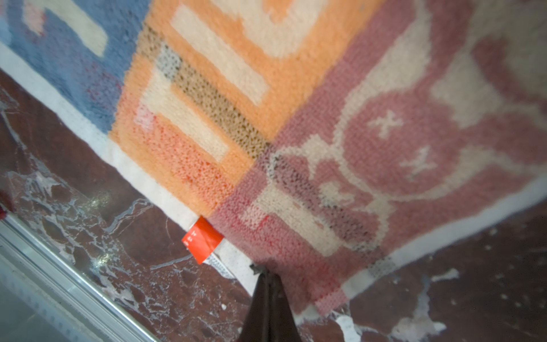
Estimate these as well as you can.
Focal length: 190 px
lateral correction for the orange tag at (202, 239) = left
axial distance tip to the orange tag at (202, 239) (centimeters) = 1.0
